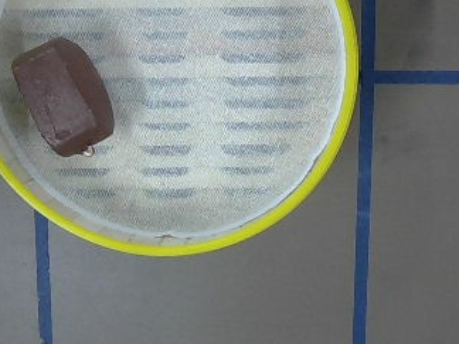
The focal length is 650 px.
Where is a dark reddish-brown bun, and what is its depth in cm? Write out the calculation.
Pixel: (63, 94)
Opposite edges: (40, 46), (91, 147)
Apparent size = sqrt((91 - 40)^2 + (147 - 46)^2) = 113 px
True size ≈ 6.2 cm
Depth = focal length * true size / apparent size = 650 * 6.2 / 113 = 35.7 cm
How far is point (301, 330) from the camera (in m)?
0.508
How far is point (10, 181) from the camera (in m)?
0.376
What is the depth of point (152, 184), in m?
0.402
